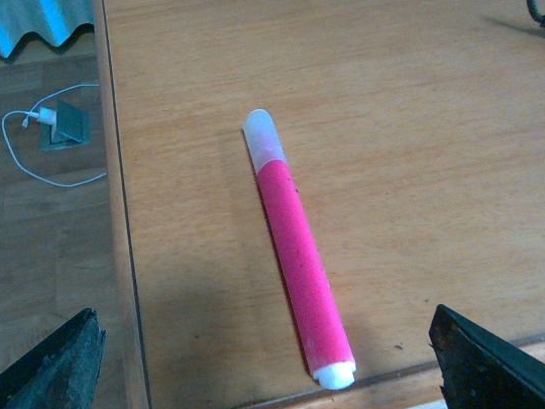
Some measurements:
[INFO] measured fingertip distance to the pink marker (cm): 5.4
